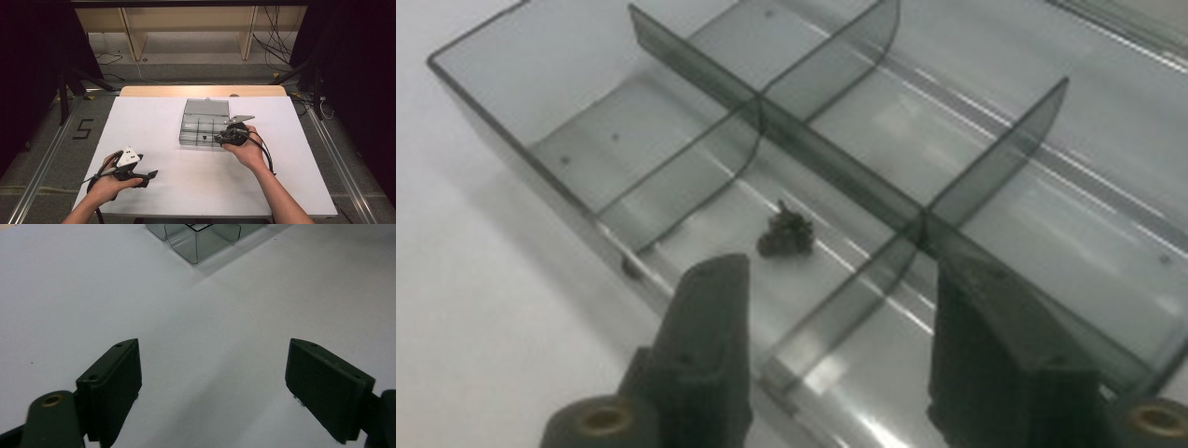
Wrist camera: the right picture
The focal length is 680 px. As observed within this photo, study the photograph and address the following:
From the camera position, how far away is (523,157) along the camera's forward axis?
162mm

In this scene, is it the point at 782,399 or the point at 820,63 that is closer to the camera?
the point at 782,399

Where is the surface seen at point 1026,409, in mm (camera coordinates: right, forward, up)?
(25, 72, -20)

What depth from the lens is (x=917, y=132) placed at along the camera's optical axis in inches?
8.31

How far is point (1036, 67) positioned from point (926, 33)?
38mm

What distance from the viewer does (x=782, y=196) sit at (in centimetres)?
20.0

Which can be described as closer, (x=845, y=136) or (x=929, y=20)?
(x=845, y=136)

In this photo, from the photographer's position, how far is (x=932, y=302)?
0.178 metres

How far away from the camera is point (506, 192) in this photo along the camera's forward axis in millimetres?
213

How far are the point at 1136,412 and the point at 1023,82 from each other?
16.8 centimetres

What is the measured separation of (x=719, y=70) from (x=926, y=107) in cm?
6.6

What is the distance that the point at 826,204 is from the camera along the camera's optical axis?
197 mm

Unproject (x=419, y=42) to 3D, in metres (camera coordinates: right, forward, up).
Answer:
(-0.141, 0.258, 0.068)

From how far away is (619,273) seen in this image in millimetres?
193

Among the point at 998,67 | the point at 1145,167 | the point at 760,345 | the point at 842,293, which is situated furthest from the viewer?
the point at 998,67

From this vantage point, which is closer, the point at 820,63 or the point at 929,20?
the point at 820,63

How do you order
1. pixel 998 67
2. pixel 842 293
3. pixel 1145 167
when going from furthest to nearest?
pixel 998 67, pixel 1145 167, pixel 842 293

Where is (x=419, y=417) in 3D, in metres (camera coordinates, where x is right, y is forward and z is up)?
(-0.097, 0.173, -0.051)

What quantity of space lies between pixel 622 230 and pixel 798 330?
0.190ft

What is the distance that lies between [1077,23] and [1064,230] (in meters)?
0.086

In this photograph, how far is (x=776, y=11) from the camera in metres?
0.248

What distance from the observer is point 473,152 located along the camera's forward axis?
22.4 cm

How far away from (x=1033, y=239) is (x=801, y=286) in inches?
2.54
